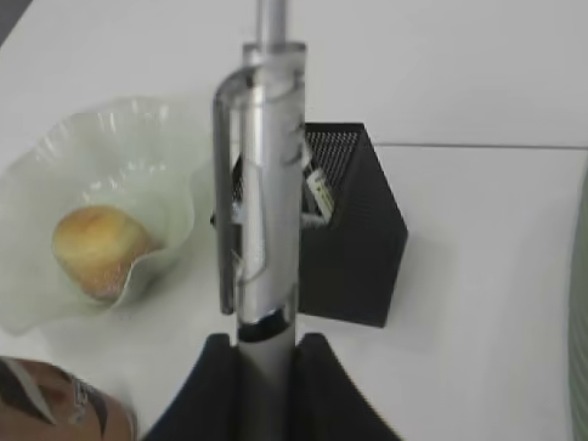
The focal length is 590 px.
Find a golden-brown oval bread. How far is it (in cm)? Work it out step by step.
Position in the image: (100, 242)
Edges: (74, 280), (123, 212)
Apparent size = √((123 − 74)² + (280 − 212)²) = 84 px
Physical size ≈ 6.1 cm
Distance from the camera = focal length × physical size ÷ apparent size = 590 × 6.1 ÷ 84 = 42.8 cm
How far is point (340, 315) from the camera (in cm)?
37.4
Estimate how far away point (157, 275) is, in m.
0.46
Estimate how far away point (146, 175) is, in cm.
53.7
